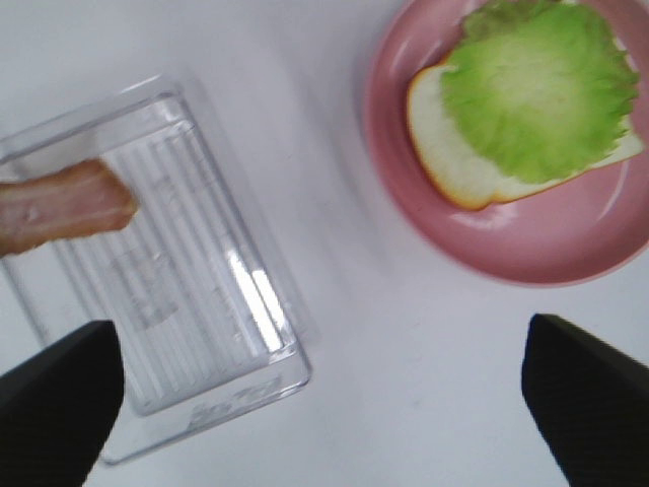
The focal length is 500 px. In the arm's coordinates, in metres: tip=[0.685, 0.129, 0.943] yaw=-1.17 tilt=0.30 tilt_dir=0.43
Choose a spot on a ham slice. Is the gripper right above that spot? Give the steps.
Ham slice: at (82, 200)
Spot straight below the gripper: (318, 249)
Gap right in the picture ≈ -0.153 m
Gap up in the picture ≈ 0.031 m
Picture right, in the arm's axes = (cos(yaw), sin(yaw)) = (cos(-1.17), sin(-1.17)) = (0.390, -0.921)
Picture up, in the arm's axes = (-sin(yaw), cos(yaw)) = (0.921, 0.390)
Move = gap right × picture right + gap up × picture up = -0.153 × (0.390, -0.921) + 0.031 × (0.921, 0.390) = (-0.031, 0.153) m
Goal = tip + move = (0.685, 0.129) + (-0.031, 0.153) = (0.654, 0.282) m
Distance to move = √((-0.031)² + 0.153²) = 0.156 m
Lined up (within 0.02 m)? 0.156 ≥ 0.02, so no
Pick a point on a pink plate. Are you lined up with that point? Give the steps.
Pink plate: at (566, 233)
Spot straight below the gripper: (318, 249)
Gap right in the picture ≈ 0.165 m
Gap up in the picture ≈ 0.013 m
Picture right, in the arm's axes = (cos(yaw), sin(yaw)) = (cos(-1.17), sin(-1.17)) = (0.390, -0.921)
Picture up, in the arm's axes = (-sin(yaw), cos(yaw)) = (0.921, 0.390)
Move = gap right × picture right + gap up × picture up = 0.165 × (0.390, -0.921) + 0.013 × (0.921, 0.390) = (0.076, -0.147) m
Goal = tip + move = (0.685, 0.129) + (0.076, -0.147) = (0.761, -0.018) m
Distance to move = √(0.076² + (-0.147)²) = 0.165 m
Lined up (within 0.02 m)? 0.165 ≥ 0.02, so no
